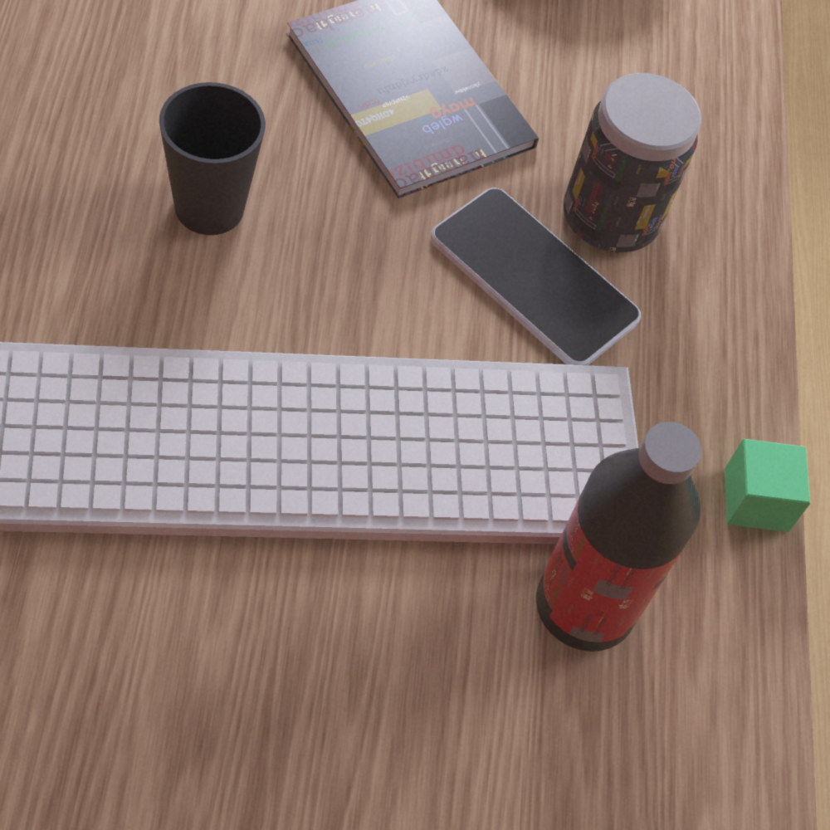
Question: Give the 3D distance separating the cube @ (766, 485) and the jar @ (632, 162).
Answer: ~23.2 cm.

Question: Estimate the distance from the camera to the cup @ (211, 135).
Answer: ~106.9 cm.

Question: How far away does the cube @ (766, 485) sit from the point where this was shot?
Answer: ~98.8 cm.

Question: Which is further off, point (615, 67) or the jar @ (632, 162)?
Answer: Point (615, 67).

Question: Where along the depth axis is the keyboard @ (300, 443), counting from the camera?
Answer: ~98.7 cm.

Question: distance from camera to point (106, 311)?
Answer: ~103.9 cm.

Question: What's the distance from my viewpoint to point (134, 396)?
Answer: ~98.9 cm.

